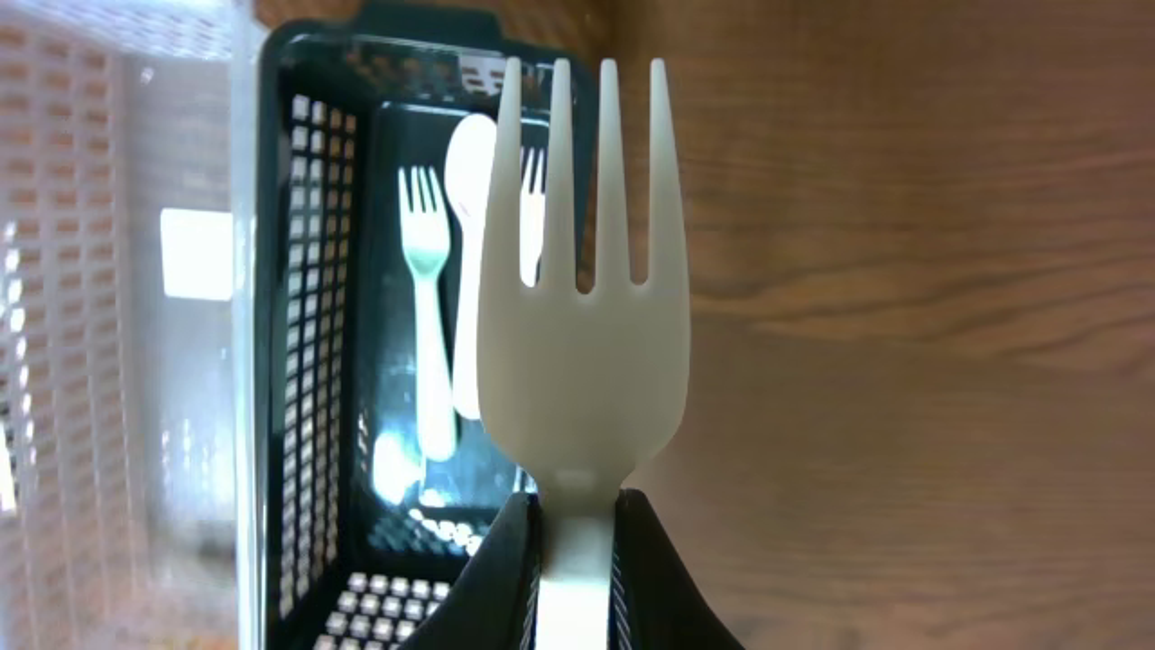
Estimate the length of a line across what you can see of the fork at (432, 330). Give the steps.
Actual size ≈ 16.1 cm
Edges: (420, 169), (442, 458)
Size in pixels = √((442 − 420)² + (458 − 169)²) = 290 px
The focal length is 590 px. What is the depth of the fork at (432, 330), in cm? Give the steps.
Depth = focal length × actual size ÷ size in pixels = 590 × 16.1 ÷ 290 = 32.8 cm
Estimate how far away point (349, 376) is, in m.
0.319
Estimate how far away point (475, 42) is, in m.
0.218
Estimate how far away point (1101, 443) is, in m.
0.338
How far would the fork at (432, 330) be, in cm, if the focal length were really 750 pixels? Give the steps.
Depth = focal length × actual size ÷ size in pixels = 750 × 16.1 ÷ 290 = 41.6 cm
